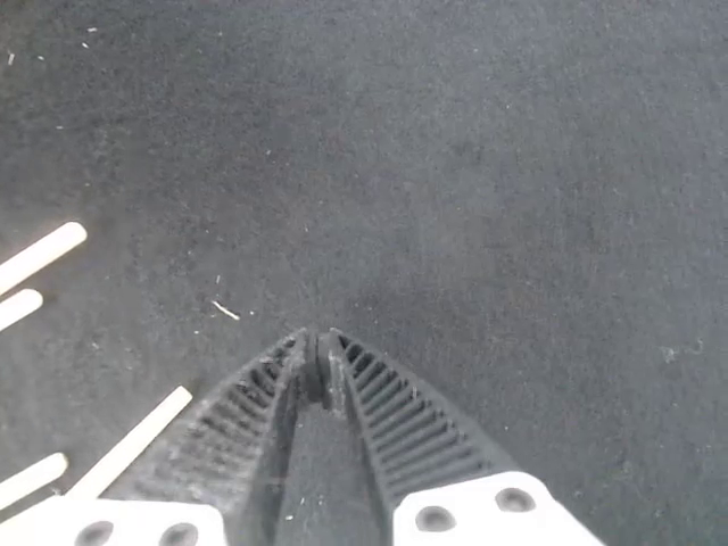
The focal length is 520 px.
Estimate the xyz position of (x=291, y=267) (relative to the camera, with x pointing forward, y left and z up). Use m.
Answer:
(0.152, 0.019, -0.001)

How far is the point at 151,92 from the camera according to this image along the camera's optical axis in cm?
15.5

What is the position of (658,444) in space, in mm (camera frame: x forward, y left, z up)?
(159, -92, -55)

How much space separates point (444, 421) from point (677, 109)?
147 mm

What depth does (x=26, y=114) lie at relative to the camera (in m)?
0.149

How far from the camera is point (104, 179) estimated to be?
149 mm

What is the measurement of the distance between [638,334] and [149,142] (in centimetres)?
16.1

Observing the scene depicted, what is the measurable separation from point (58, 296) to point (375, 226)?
91 mm

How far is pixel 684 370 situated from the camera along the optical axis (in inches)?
6.44

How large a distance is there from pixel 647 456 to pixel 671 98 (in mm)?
119

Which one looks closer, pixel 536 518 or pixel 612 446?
pixel 536 518

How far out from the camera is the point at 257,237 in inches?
5.98

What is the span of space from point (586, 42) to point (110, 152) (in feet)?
0.518

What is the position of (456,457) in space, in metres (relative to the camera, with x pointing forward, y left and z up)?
(0.091, -0.017, -0.034)

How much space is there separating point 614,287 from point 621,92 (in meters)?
0.067

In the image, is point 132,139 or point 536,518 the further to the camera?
point 132,139

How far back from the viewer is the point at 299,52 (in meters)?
0.163

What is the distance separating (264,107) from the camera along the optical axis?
0.159m

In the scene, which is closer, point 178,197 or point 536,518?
point 536,518

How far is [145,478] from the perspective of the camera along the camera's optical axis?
0.085m

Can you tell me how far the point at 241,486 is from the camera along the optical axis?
0.084m
